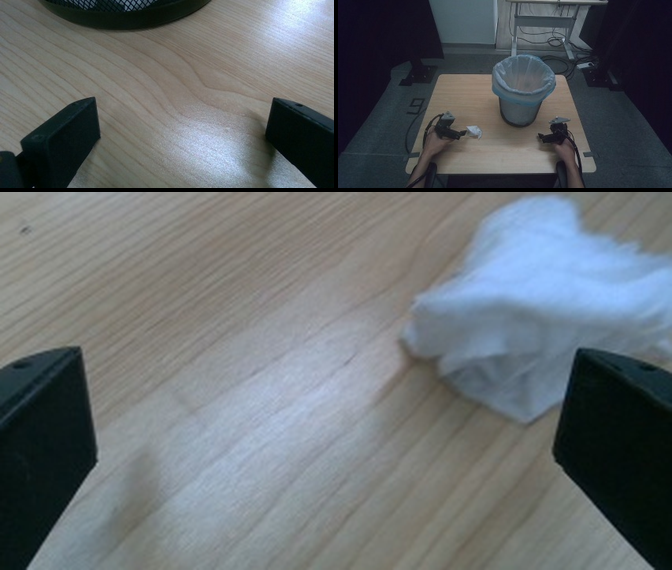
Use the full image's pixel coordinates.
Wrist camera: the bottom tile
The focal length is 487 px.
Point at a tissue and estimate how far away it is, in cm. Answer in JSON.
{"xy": [545, 325], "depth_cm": 9.9}
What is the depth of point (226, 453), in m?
0.121
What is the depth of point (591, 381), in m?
0.081
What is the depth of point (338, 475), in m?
0.120
